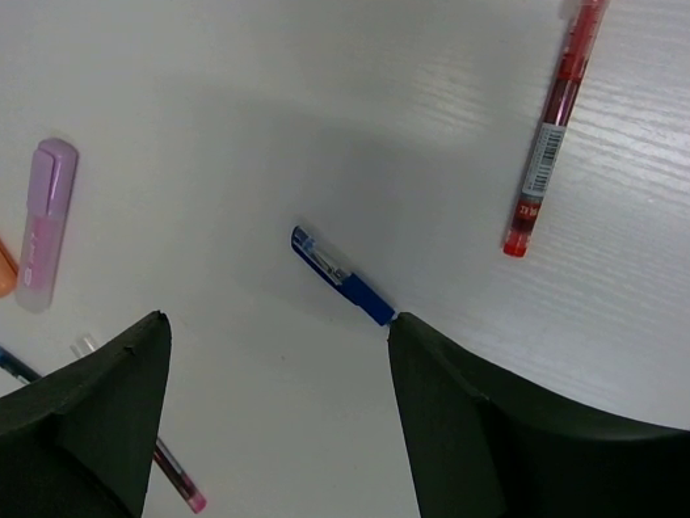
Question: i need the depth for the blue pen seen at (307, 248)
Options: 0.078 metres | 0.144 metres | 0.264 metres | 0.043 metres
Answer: 0.264 metres

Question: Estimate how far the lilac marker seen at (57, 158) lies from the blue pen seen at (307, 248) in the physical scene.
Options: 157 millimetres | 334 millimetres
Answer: 157 millimetres

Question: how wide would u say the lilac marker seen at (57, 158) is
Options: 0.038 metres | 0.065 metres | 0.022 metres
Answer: 0.022 metres

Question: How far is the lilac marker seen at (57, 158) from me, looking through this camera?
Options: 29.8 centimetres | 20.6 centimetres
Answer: 29.8 centimetres

